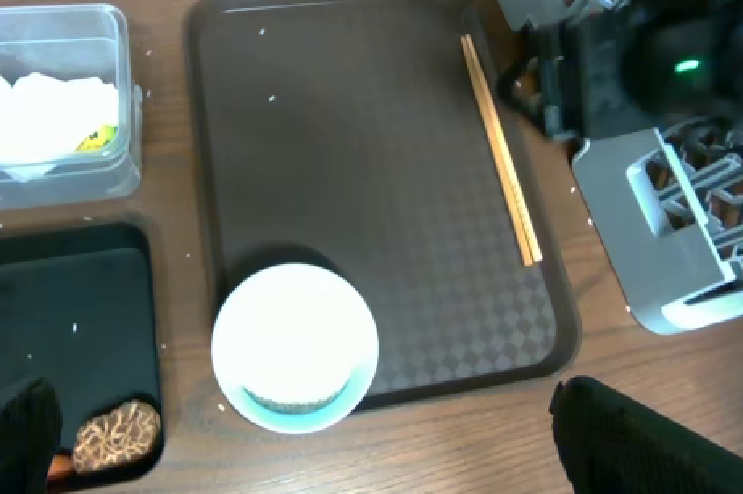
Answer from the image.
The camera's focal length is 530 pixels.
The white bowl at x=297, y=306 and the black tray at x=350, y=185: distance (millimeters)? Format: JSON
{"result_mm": 124}

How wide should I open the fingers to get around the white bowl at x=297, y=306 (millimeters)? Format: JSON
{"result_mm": 121}

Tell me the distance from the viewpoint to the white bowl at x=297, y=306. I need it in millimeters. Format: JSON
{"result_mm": 415}

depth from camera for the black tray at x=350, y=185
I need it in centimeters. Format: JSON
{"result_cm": 47.3}

